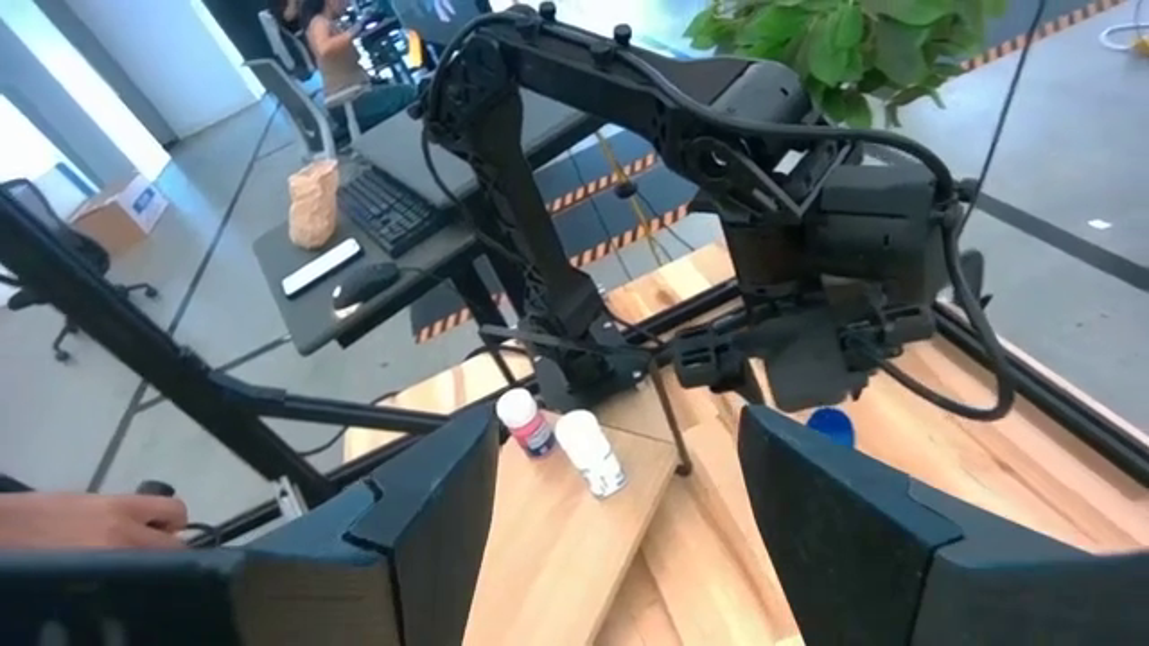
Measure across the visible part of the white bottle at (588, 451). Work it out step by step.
Physical span ≈ 9.2 cm
Endpoints: (567, 413), (611, 493)
Span in the image = √((611 − 567)² + (493 − 413)²) = 91 px
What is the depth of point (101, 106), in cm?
479.6
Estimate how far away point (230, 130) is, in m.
5.588
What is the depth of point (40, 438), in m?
2.965
